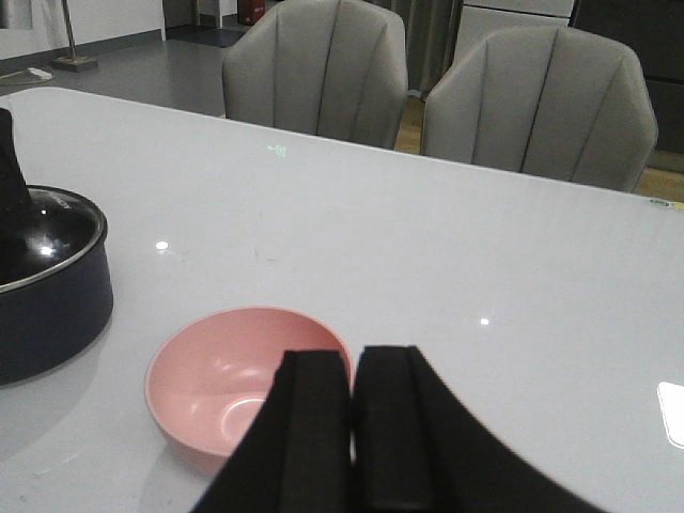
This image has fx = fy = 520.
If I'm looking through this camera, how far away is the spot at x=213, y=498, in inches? 2.7 in
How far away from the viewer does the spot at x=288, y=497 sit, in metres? 0.071 m
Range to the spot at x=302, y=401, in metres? 0.091 m
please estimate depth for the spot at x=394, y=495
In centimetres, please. 7.4 cm
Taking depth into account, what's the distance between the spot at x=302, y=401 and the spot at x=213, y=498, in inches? 1.0 in
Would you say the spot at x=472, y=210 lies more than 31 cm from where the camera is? yes
